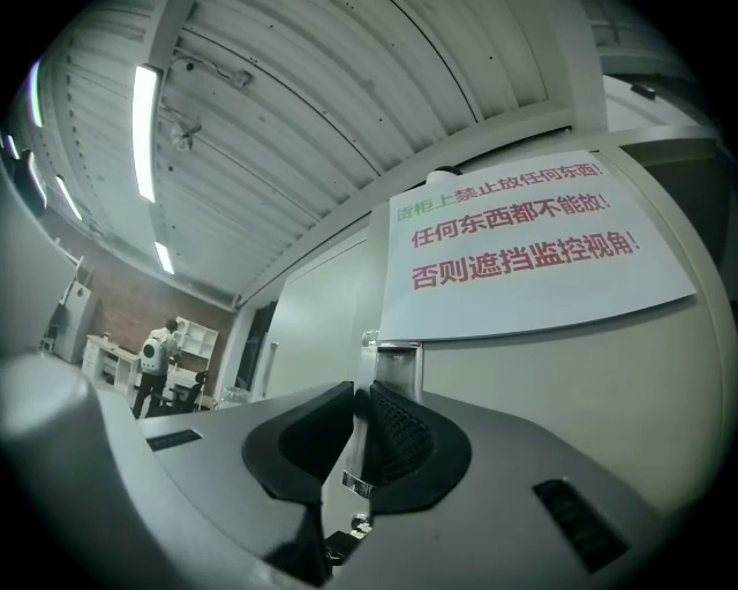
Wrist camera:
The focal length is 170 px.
How do pixel 302,218 and the paper sign near 518,242 compare, which is closer to the camera?
the paper sign near 518,242

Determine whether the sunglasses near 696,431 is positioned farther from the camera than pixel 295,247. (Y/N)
not found

Where in the image do you see any thin metal door handle, and how far from the camera (in centimetres)?
386,357, 11.3 cm

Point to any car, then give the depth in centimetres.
no car in view

What's the camera depth reading for pixel 262,303?
309.5 cm

